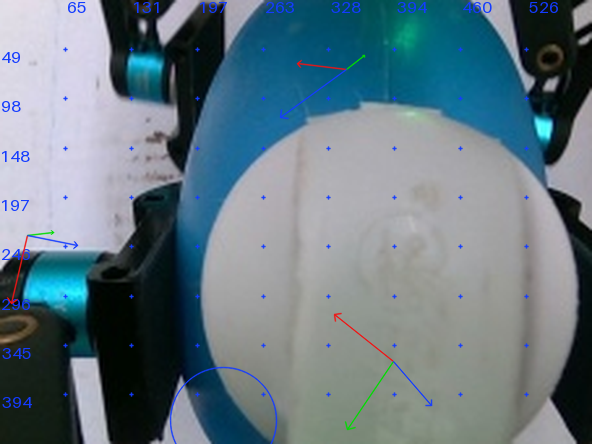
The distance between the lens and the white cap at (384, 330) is 5 centimeters.
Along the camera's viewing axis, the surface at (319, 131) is 6 centimeters out.
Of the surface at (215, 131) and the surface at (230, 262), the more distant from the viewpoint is the surface at (215, 131).
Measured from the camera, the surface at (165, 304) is 9 centimeters away.
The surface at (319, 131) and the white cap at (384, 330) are 2 centimeters apart.
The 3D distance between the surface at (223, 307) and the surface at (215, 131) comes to 3 centimeters.
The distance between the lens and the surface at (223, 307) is 7 centimeters.
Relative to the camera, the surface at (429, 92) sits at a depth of 8 centimeters.
